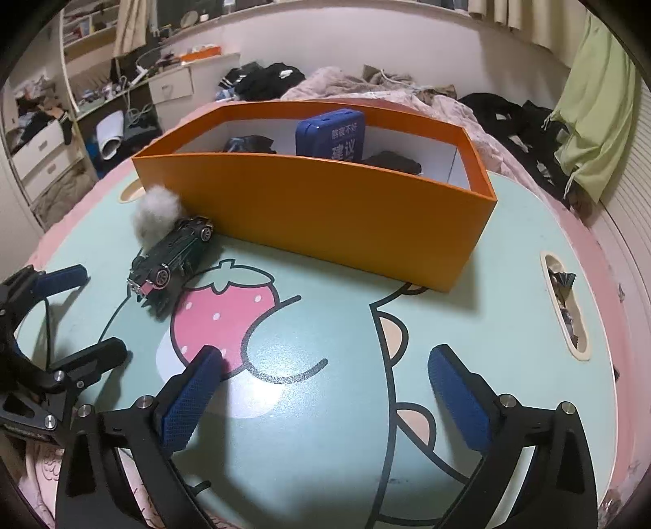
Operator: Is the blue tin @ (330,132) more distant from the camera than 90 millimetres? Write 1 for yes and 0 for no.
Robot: 1
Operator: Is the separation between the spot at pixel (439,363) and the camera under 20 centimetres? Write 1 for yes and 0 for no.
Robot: 1
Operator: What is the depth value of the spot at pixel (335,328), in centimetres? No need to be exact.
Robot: 12 centimetres
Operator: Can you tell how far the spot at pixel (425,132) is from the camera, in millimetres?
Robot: 189 millimetres
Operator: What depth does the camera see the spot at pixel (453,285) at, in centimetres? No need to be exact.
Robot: 14 centimetres
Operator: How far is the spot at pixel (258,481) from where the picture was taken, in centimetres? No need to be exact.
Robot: 8 centimetres
